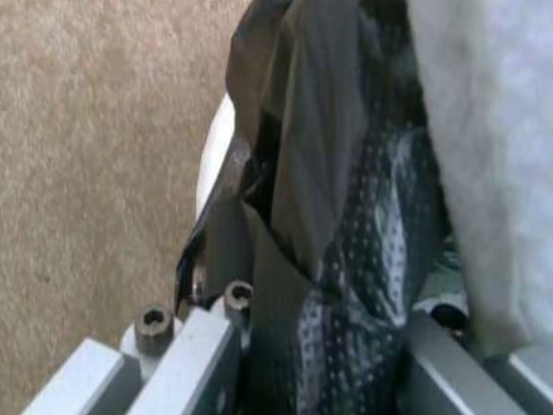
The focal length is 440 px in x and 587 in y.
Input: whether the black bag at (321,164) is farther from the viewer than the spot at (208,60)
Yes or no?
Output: no
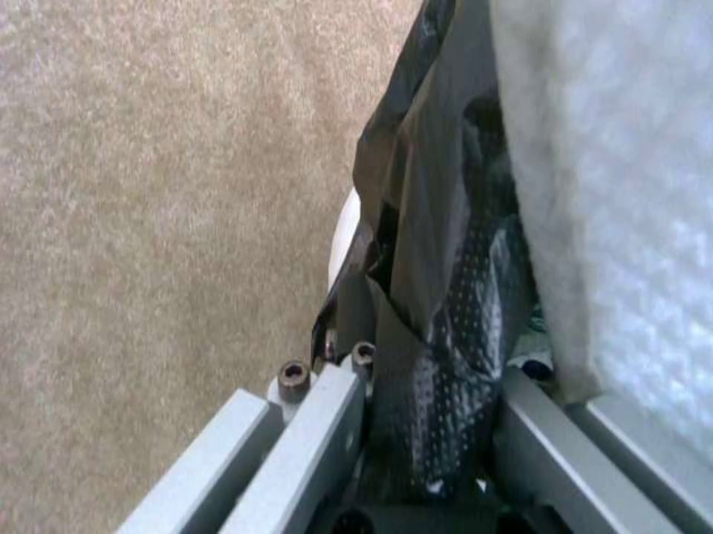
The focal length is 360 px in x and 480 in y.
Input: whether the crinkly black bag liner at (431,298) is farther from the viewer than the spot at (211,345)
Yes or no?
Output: no
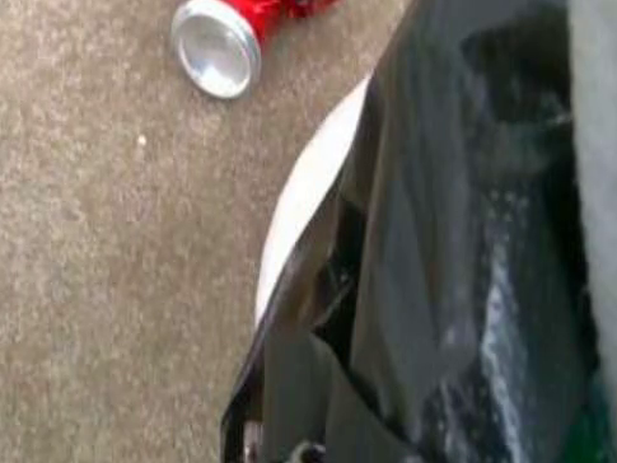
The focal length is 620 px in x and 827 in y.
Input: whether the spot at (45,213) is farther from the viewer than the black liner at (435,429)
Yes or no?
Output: yes
